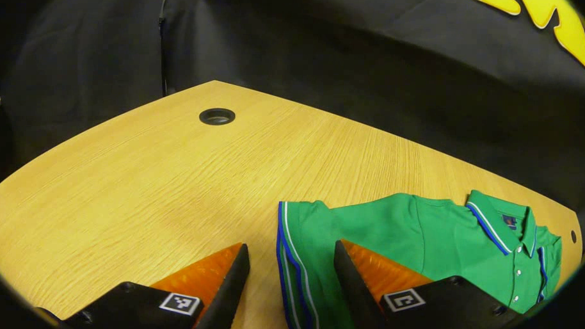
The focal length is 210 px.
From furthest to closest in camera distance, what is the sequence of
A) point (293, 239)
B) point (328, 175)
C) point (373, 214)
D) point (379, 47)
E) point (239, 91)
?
point (239, 91), point (379, 47), point (328, 175), point (373, 214), point (293, 239)

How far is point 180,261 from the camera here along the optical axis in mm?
121

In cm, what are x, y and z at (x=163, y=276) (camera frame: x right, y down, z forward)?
(-9.3, 9.7, 10.7)

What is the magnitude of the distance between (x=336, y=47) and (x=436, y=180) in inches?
12.36

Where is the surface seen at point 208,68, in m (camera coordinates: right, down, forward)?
(-0.224, -0.283, 0.456)

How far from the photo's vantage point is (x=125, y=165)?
176mm

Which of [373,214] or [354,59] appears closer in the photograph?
[373,214]

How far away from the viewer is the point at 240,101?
33.1 cm

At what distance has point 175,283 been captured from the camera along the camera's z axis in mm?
79

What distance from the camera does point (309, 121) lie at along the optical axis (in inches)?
12.08

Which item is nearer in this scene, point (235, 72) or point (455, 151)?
point (455, 151)

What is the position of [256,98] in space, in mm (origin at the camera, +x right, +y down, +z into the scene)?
(-65, -136, 350)

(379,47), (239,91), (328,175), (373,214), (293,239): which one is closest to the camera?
(293,239)

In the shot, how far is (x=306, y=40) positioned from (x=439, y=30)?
0.268 metres

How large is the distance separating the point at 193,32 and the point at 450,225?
2.214 ft

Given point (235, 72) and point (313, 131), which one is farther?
point (235, 72)

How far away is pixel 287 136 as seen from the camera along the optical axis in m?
0.268

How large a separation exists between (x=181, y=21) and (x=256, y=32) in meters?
0.247

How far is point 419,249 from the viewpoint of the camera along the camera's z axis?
0.142 m

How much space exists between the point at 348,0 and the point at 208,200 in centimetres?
41.1

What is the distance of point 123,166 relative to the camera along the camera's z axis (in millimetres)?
175

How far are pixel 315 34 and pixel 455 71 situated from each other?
28.4 centimetres

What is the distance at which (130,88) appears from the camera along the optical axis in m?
0.428
